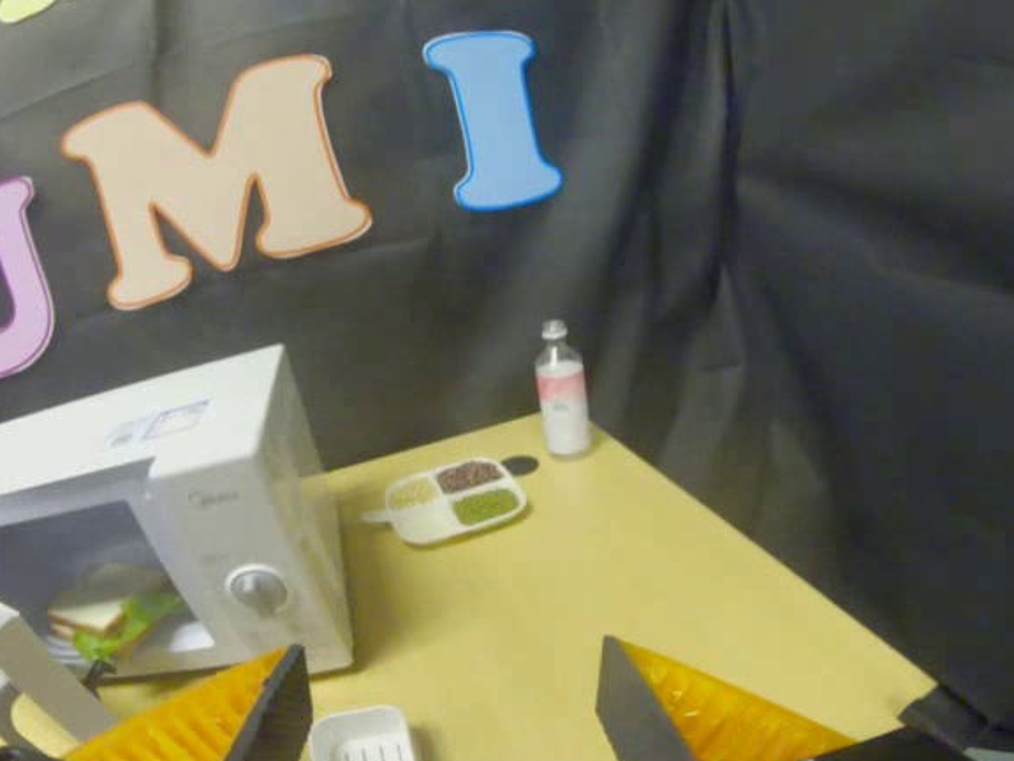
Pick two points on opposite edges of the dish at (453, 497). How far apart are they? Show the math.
True size ≈ 17.9 cm
Edge pixels: (371, 521), (518, 484)
Size in the image = √((518 - 371)² + (521 - 484)²) = 152 px
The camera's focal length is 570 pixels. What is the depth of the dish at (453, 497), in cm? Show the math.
Depth = focal length × true size / size in the image = 570 × 17.9 / 152 = 67.1 cm
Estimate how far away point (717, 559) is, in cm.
45.7
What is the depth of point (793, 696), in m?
0.294
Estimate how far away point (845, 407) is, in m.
0.648
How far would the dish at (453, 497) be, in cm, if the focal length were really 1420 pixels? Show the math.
Depth = focal length × true size / size in the image = 1420 × 17.9 / 152 = 167.2 cm
